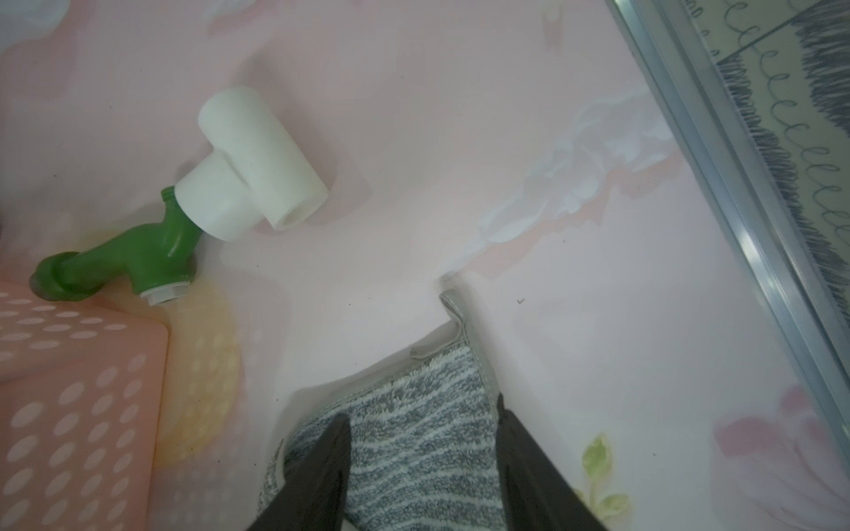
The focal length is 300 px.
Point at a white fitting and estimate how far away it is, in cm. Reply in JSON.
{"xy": [255, 179], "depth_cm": 14.4}
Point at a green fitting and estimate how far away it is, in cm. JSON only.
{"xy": [148, 253], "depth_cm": 16.7}
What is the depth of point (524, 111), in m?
0.17
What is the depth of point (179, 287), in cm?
17.7
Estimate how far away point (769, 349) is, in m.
0.17
